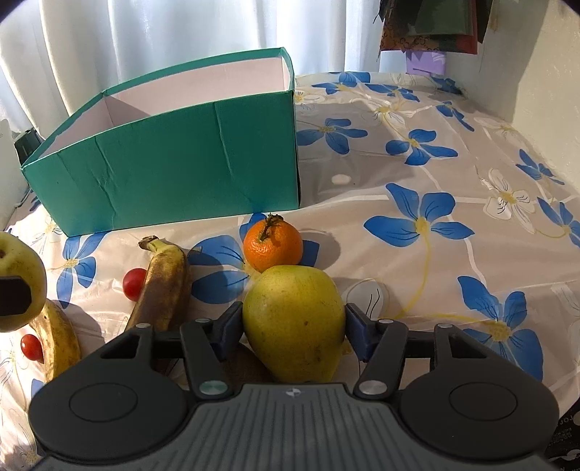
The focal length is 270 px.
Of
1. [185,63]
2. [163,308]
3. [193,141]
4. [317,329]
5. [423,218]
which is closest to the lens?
[317,329]

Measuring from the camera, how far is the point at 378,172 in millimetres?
273

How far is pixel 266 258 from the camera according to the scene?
17.8 cm

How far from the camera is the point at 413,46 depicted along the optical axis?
0.324m

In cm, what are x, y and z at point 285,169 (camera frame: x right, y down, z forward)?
(-0.6, -5.9, 20.9)

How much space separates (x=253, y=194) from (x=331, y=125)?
7.40 inches

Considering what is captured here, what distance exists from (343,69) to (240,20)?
25.7 cm

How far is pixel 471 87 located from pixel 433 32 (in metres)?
0.274

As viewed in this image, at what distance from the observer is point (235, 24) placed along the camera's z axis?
404 mm

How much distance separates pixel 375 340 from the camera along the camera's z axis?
92mm

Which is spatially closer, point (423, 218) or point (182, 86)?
point (423, 218)

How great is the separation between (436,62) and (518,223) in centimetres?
28.3

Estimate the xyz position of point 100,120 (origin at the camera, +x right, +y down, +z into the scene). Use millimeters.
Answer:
(-291, -188, 301)

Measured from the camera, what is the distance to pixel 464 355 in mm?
70

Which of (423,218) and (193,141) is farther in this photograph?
(423,218)

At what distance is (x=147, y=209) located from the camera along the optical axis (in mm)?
225

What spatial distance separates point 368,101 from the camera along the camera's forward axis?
400mm
